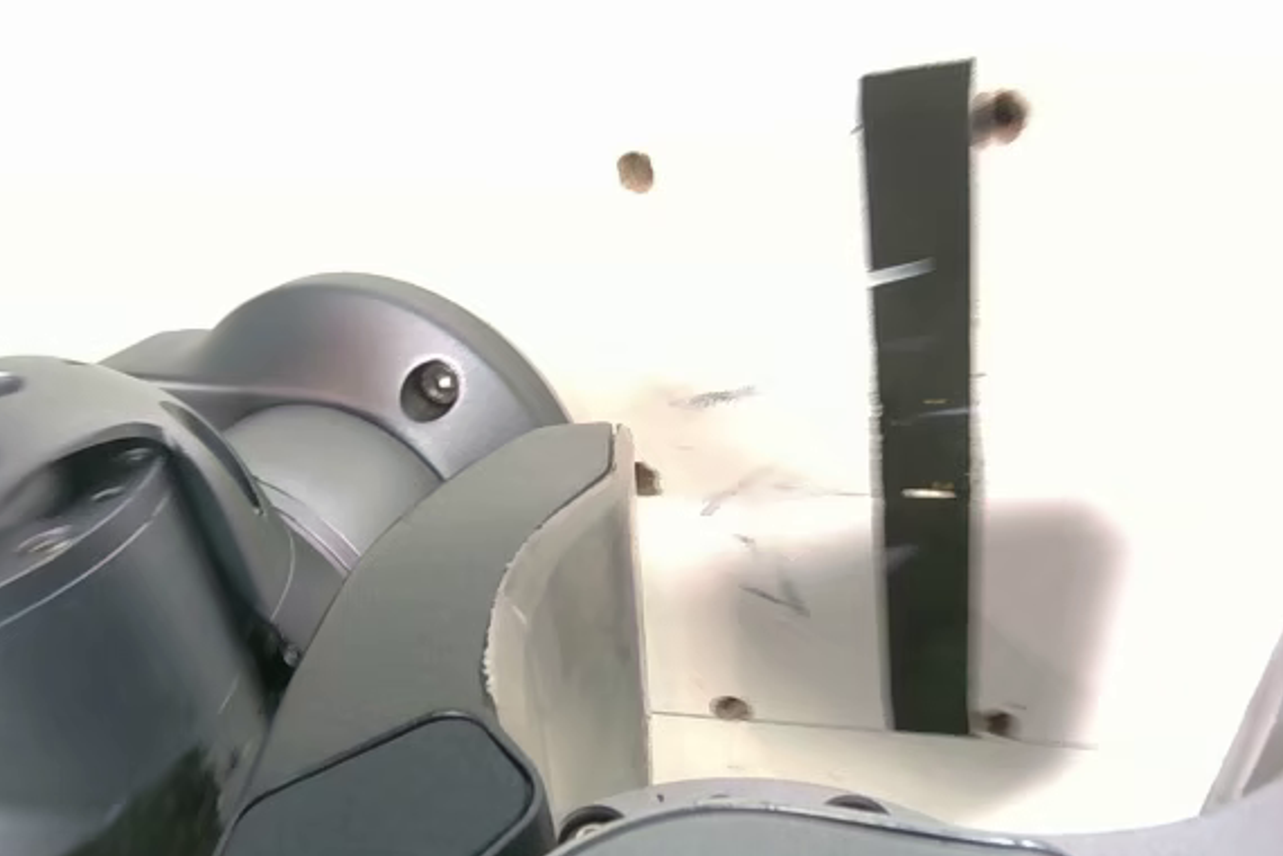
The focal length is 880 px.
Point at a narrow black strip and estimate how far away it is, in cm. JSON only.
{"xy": [919, 402], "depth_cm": 17.9}
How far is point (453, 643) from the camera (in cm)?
8.1
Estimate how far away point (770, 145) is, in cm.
16.1
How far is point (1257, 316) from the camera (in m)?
0.153
